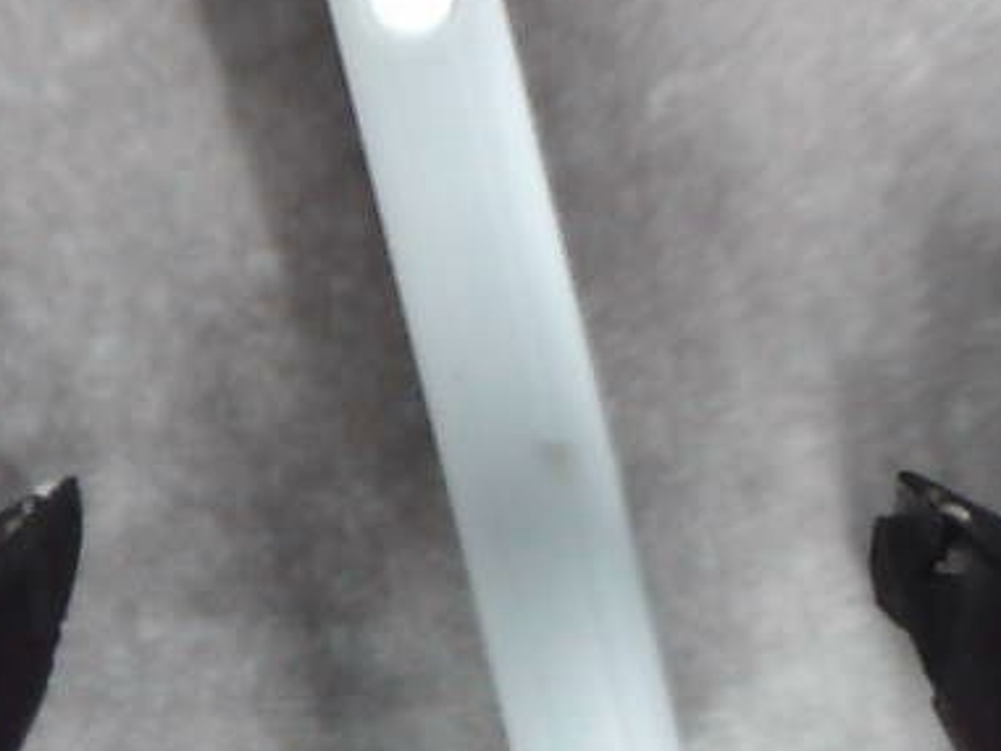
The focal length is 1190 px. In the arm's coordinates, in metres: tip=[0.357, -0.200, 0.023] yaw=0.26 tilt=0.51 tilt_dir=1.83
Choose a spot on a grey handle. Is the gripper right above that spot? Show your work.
Grey handle: pixel (482, 305)
Spot straight below the gripper: (486, 518)
Offset right in the image: about -0.001 m
Offset up in the image: about 0.023 m
Image right, in the arm's axes = (cos(yaw), sin(yaw)) = (cos(0.26), sin(0.26)) = (0.966, 0.257)
Image up, in the arm's axes = (-sin(yaw), cos(yaw)) = (-0.257, 0.966)
Move = offset right * image right + offset up * image up = -0.001 * (0.966, 0.257) + 0.023 * (-0.257, 0.966) = (-0.007, 0.022) m
Goal = tip + move = (0.357, -0.200) + (-0.007, 0.022) = (0.350, -0.178) m
Length of the move = sqrt((-0.007)^2 + 0.022^2) = 0.023 m
Lined up (within 0.02 m)? 0.023 >= 0.02, so no
